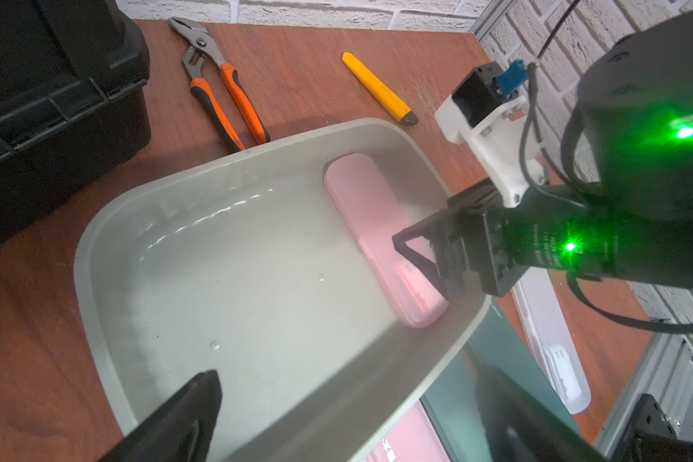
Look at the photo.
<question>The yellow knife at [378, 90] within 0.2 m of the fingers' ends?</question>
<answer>No.</answer>
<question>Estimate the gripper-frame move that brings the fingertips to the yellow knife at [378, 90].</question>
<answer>Right 0.045 m, then up 0.064 m, then forward 0.422 m.</answer>
